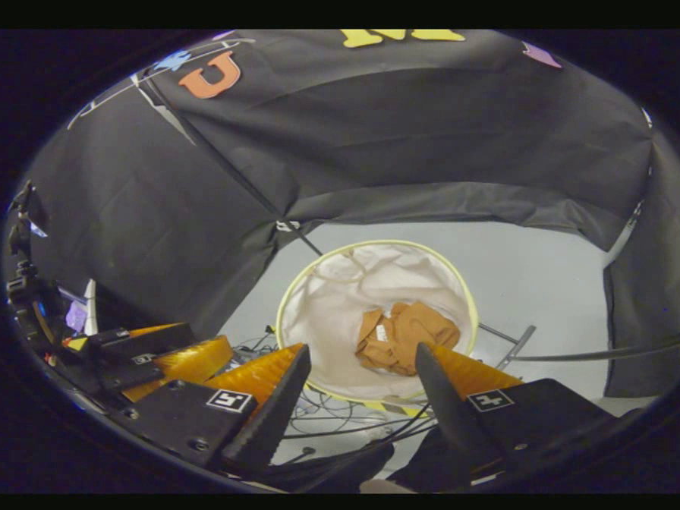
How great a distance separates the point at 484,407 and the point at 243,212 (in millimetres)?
997

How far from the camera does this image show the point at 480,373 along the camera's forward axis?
0.290 feet

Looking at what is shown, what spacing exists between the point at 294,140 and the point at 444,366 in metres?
0.793

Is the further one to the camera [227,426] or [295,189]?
[295,189]

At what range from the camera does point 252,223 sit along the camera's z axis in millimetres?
973

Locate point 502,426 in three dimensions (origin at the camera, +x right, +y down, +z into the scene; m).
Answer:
(0.054, 0.064, 0.037)

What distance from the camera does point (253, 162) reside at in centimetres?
69.7

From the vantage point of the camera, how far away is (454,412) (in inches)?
2.48

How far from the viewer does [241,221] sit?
929mm

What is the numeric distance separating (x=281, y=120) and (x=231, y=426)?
780 mm

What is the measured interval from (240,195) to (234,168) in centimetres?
14.8

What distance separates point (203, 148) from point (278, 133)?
26.5cm

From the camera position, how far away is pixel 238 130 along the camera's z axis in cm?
55.1

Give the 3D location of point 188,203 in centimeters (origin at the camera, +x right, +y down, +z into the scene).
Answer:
(-59.9, -25.2, 71.7)

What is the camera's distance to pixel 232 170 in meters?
0.688

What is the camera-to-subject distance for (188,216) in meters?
0.766

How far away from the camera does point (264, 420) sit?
0.064m

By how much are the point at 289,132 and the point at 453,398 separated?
802 mm

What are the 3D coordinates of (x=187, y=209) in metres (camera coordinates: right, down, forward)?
(-0.618, -0.228, 0.741)
